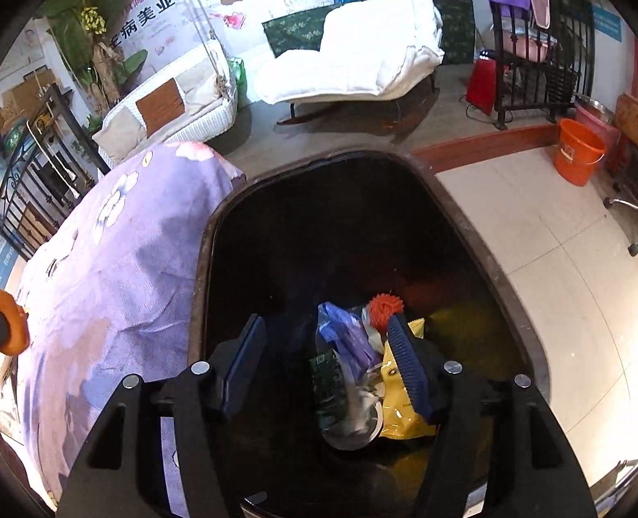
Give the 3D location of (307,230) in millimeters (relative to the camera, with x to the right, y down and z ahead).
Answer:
(-13, -34, 296)

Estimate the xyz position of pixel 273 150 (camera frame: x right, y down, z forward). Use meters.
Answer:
(-0.244, -0.577, 1.247)

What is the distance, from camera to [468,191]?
909 millimetres

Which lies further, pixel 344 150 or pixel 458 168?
pixel 458 168

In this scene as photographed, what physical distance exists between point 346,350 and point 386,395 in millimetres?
98

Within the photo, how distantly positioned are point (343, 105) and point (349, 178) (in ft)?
4.587

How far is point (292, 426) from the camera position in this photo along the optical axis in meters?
0.243

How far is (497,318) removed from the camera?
122 mm

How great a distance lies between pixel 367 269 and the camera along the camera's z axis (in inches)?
14.49

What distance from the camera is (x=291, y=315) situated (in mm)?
377

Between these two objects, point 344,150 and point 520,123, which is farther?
point 520,123

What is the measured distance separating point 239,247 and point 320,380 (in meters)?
0.218

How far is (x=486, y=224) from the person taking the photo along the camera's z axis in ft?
2.635

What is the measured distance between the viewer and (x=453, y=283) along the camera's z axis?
18.0 centimetres

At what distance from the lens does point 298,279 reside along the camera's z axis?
1.161 ft

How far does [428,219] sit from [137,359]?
0.248 m

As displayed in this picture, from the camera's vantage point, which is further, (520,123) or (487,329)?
(520,123)

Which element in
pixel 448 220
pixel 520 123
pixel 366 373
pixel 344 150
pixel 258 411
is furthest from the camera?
pixel 520 123

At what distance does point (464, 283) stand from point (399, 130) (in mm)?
1060

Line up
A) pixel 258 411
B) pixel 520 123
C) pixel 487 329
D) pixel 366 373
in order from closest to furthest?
pixel 487 329 < pixel 258 411 < pixel 366 373 < pixel 520 123

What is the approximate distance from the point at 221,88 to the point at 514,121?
154.6 centimetres

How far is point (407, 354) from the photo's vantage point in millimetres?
93

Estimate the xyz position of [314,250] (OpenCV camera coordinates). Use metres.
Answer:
(-0.005, -0.011, 0.322)
